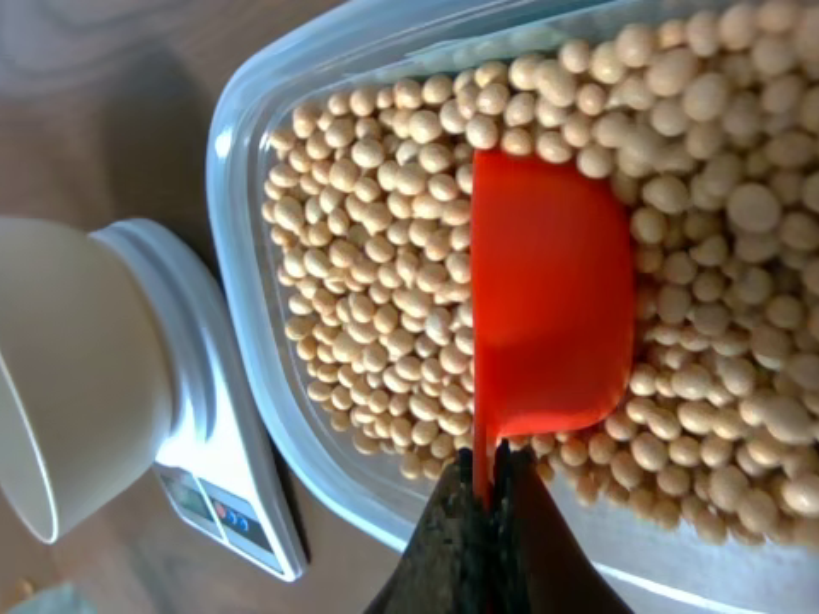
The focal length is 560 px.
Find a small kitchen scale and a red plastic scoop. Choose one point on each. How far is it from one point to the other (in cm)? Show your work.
Small kitchen scale: at (215, 466), depth ≈ 32.3 cm
Red plastic scoop: at (553, 278), depth ≈ 9.6 cm
Gap in the image plane ≈ 19.3 cm
Depth gap = 32.3 - 9.6 = 22.7 cm
Total distance = √(gap in the image plane² + depth gap²) = √(19.3² + 22.7²) = 29.8 cm
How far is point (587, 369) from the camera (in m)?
0.098
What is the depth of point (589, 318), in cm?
9.7
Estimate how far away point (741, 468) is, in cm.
9.8
